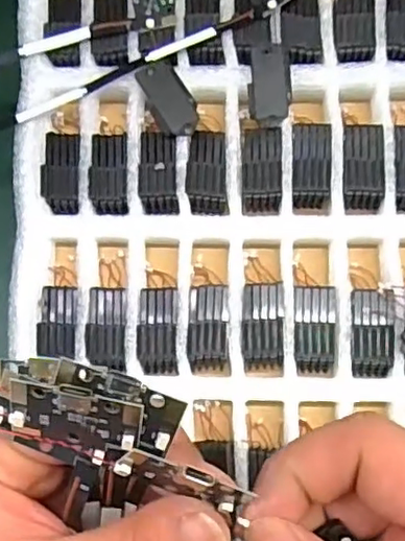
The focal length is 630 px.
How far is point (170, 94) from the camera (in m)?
0.314
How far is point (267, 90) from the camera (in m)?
0.311
